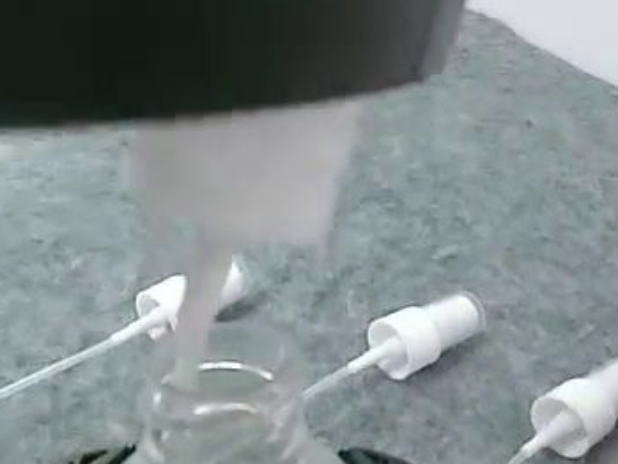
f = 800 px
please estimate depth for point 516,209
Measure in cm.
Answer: 37 centimetres.
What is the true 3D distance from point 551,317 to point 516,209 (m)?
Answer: 0.06 metres.
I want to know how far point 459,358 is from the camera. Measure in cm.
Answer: 30 centimetres.
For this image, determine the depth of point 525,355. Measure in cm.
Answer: 30 centimetres.
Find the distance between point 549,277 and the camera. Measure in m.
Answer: 0.34 metres.
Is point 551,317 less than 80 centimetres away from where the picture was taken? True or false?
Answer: True.
